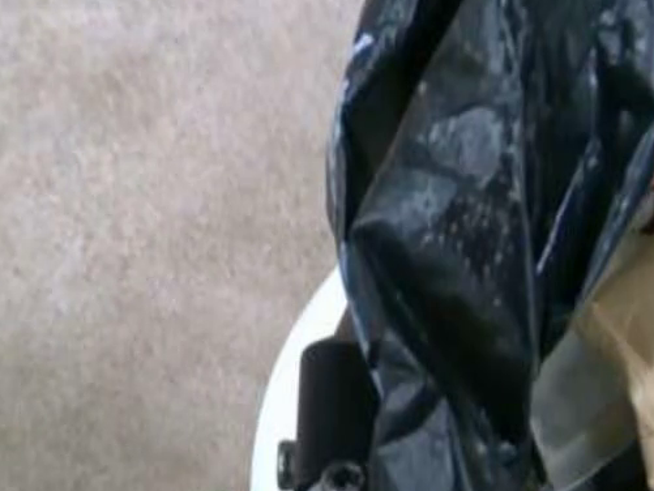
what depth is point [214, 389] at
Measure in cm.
52.3

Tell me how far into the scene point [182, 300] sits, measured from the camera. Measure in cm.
55.7

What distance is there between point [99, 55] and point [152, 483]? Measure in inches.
14.1

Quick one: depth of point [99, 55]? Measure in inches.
26.6

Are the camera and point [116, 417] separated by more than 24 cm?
Yes

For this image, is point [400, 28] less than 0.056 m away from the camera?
No

